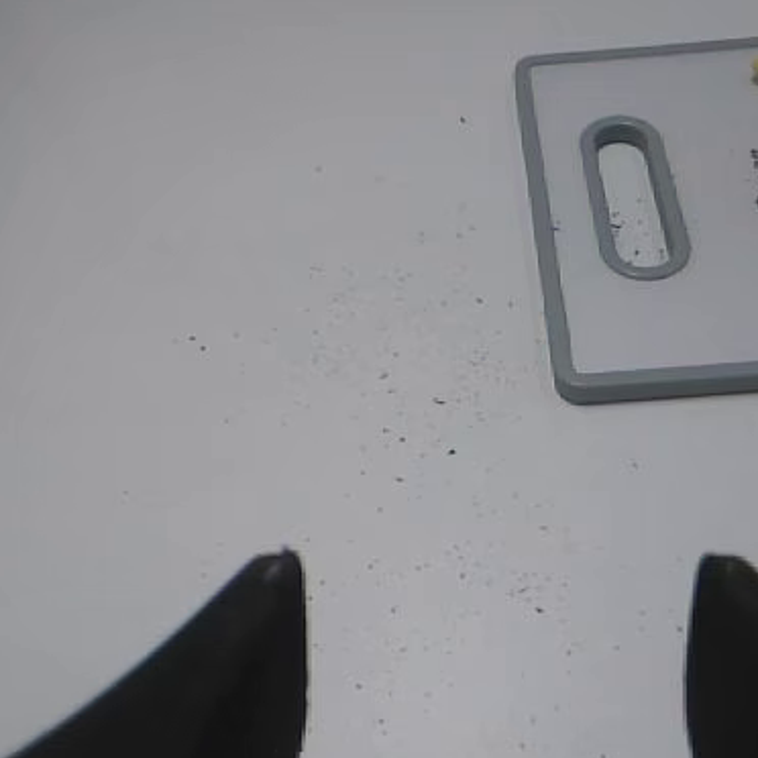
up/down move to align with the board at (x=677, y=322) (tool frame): 6 cm down
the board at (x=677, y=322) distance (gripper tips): 32 cm
